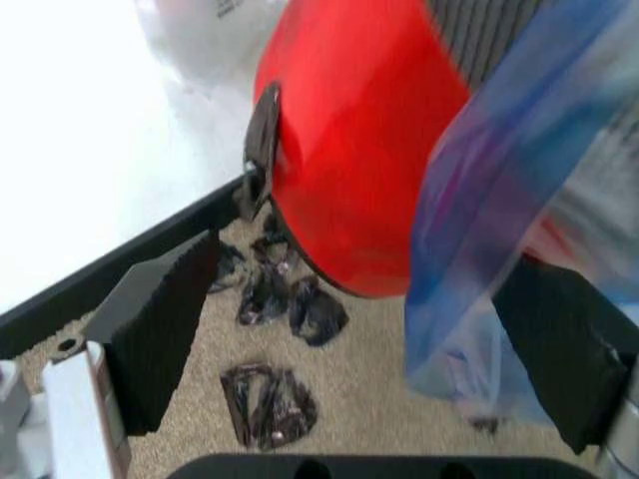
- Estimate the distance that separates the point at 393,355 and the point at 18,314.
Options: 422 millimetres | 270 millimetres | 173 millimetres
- 422 millimetres
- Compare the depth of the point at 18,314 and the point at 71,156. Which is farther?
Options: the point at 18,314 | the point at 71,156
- the point at 18,314
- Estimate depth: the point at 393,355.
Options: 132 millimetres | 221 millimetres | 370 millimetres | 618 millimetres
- 370 millimetres
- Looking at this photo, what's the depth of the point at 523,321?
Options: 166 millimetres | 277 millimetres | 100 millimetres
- 100 millimetres
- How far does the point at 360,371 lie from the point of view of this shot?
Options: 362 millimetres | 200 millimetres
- 362 millimetres
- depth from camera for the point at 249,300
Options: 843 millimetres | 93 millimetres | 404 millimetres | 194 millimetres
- 404 millimetres
